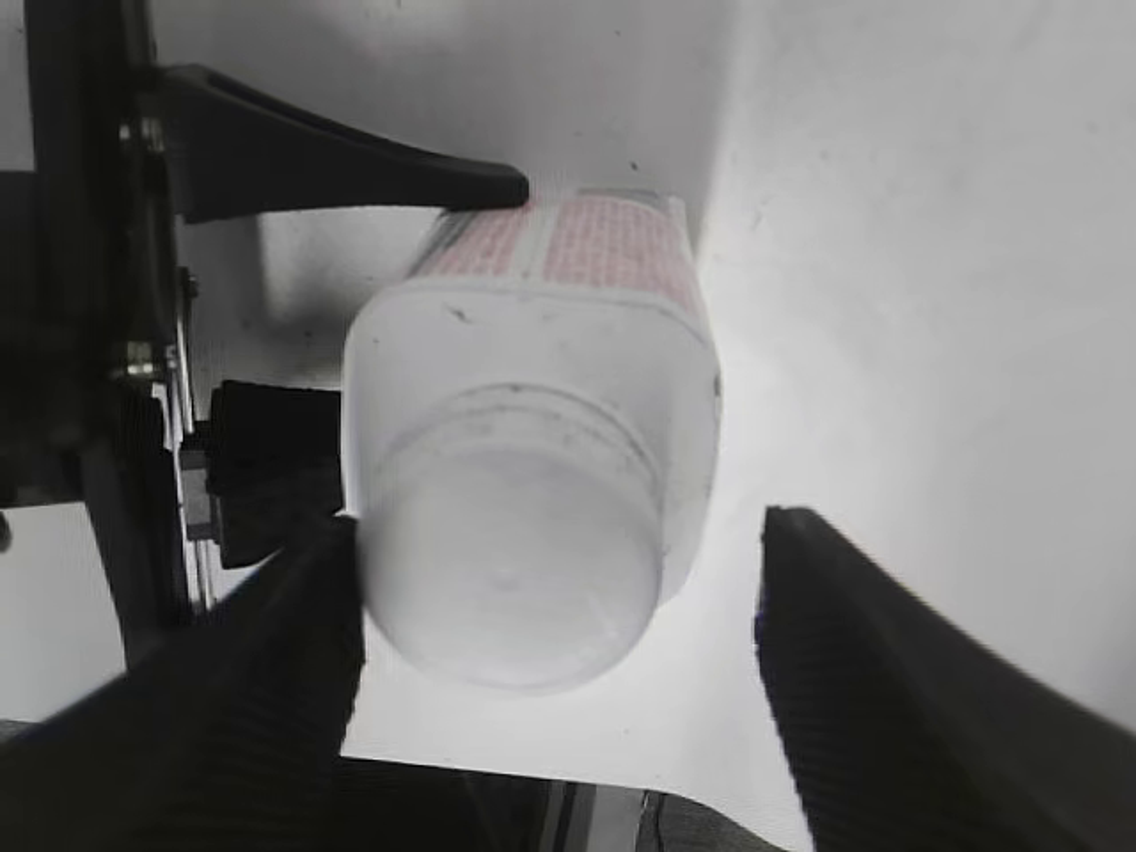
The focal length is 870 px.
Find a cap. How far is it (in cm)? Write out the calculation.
Location: (506, 568)
Opposite edges: (511, 386), (511, 687)
Size in pixels = 687 - 386 = 301 px
True size ≈ 3.9 cm
Distance = focal length * true size / size in pixels = 870 * 3.9 / 301 = 11.3 cm
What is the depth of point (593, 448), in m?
0.106
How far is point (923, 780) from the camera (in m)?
0.072
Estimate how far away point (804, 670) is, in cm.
10.2
